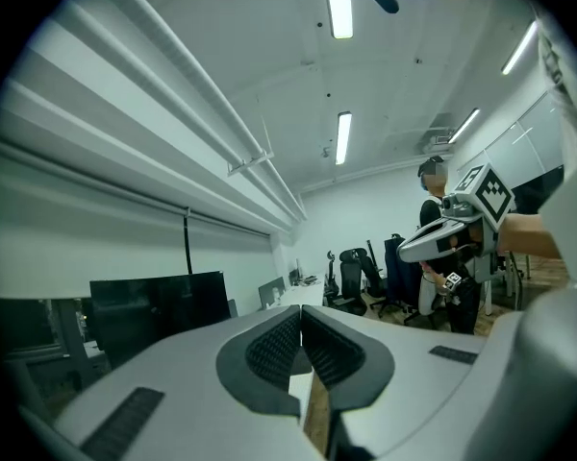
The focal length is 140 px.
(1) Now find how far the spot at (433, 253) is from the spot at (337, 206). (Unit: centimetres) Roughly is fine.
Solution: 354 centimetres
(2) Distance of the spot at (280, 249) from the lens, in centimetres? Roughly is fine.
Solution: 274 centimetres
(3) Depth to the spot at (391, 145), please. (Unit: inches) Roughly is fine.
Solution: 119 inches
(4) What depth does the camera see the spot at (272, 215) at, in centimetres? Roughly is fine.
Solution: 246 centimetres
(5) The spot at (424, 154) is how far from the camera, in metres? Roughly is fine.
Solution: 2.96 metres
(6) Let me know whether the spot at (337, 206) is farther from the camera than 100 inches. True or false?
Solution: True
